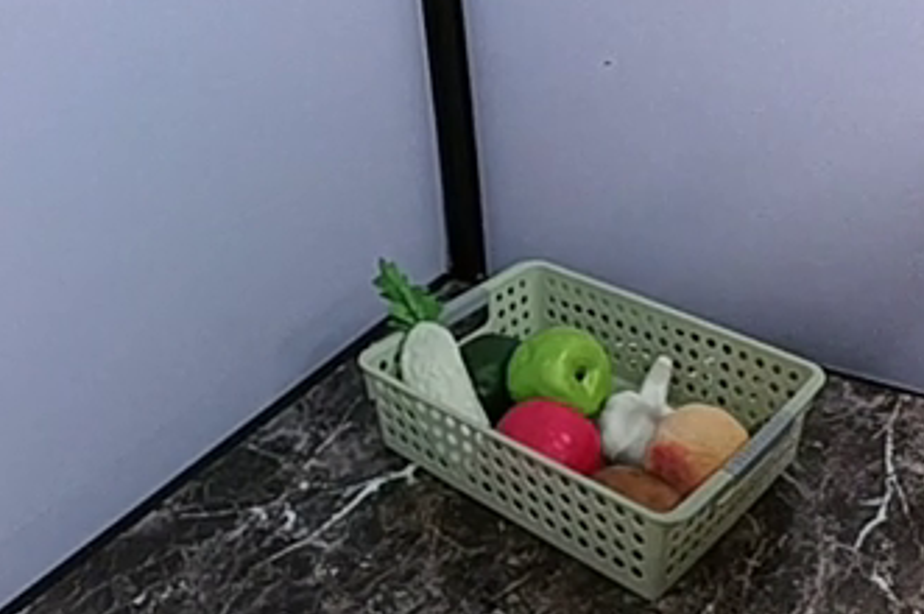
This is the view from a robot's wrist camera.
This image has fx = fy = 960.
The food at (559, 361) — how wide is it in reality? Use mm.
76 millimeters

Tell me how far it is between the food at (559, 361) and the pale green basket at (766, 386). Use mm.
159 millimeters

